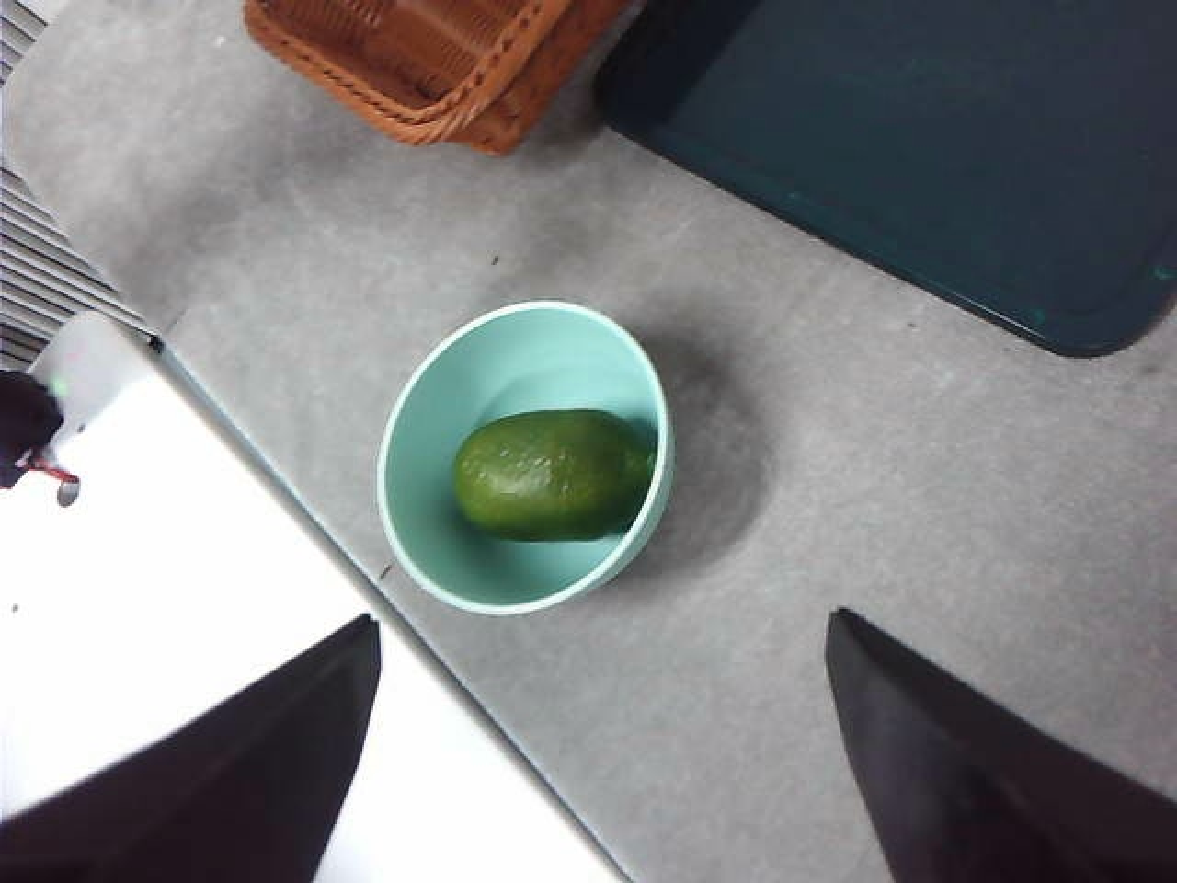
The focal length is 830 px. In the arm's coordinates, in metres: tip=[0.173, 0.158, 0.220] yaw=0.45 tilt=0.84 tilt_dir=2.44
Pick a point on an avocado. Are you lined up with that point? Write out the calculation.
Avocado: pixel (552, 477)
Where the gripper would land if it went straight down: (831, 714)
Error right in the image ≈ -0.083 m
Error up in the image ≈ 0.080 m
Image right, in the arm's axes = (cos(yaw), sin(yaw)) = (cos(0.45), sin(0.45)) = (0.900, 0.435)
Image up, in the arm's axes = (-sin(yaw), cos(yaw)) = (-0.435, 0.900)
Move = error right × image right + error up × image up = -0.083 × (0.900, 0.435) + 0.080 × (-0.435, 0.900) = (-0.110, 0.036) m
Target = tip + move = (0.173, 0.158) + (-0.110, 0.036) = (0.063, 0.194) m
Distance to move = √((-0.110)² + 0.036²) = 0.116 m
Lined up (within 0.02 m)? 0.116 ≥ 0.02, so no
